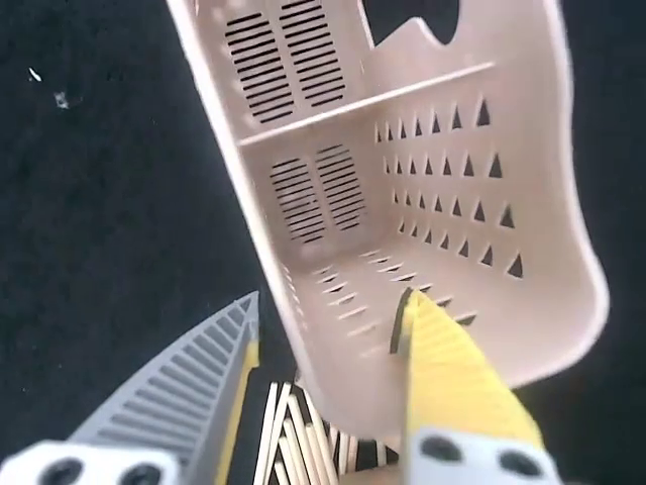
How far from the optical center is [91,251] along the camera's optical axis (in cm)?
24.4

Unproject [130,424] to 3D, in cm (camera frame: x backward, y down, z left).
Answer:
(-8.2, 3.3, 3.2)

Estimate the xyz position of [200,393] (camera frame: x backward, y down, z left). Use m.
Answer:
(-0.091, 0.031, 0.022)

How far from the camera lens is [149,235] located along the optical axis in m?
0.246

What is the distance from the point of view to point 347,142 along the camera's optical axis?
244mm

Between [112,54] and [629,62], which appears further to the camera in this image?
[629,62]

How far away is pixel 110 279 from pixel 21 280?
0.044 m

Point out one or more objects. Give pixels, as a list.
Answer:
- basket [424,172]

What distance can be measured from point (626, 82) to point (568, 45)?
0.042 m

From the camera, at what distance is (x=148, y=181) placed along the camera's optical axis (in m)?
0.243

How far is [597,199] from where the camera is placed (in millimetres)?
275

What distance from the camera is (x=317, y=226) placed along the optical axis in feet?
0.812

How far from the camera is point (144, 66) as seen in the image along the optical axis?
0.774 feet

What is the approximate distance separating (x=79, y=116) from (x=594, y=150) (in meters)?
0.286

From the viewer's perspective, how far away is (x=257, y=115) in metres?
0.248

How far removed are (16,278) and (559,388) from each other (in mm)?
321
